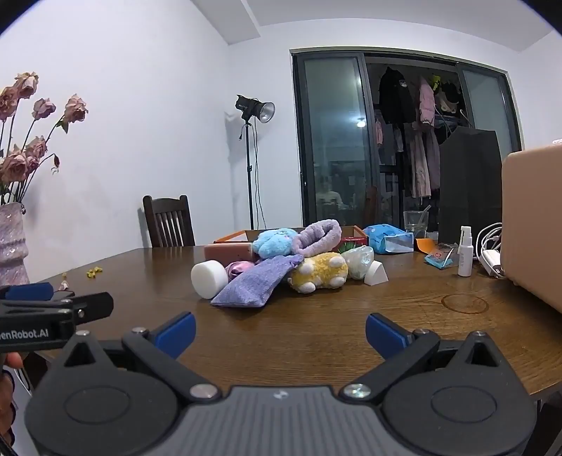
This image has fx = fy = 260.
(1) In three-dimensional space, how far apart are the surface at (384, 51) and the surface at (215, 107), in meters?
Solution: 1.629 m
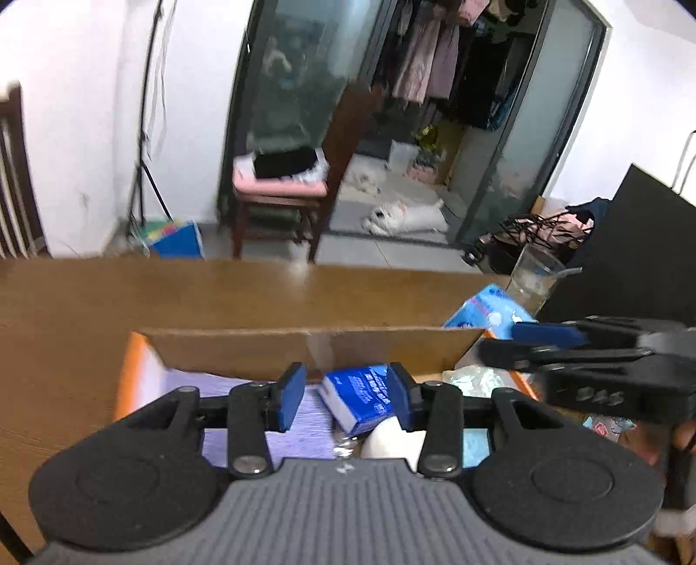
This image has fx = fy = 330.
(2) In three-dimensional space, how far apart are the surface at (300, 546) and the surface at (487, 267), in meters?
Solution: 2.349 m
